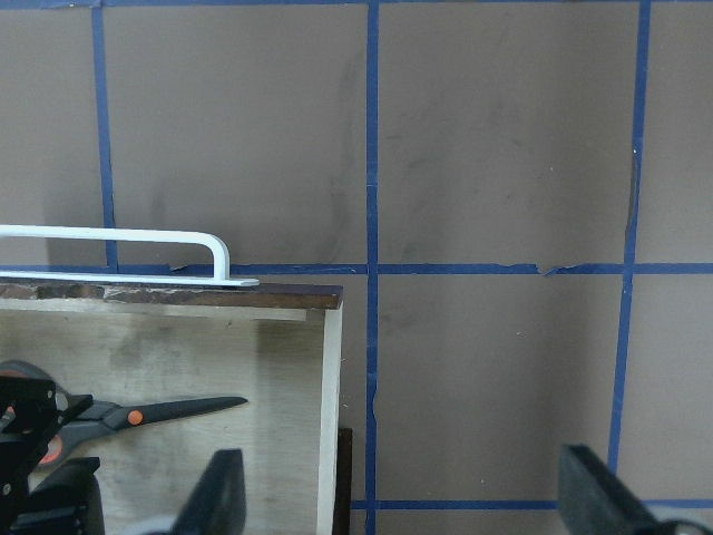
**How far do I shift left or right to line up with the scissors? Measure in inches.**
left: 7

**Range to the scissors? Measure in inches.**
14

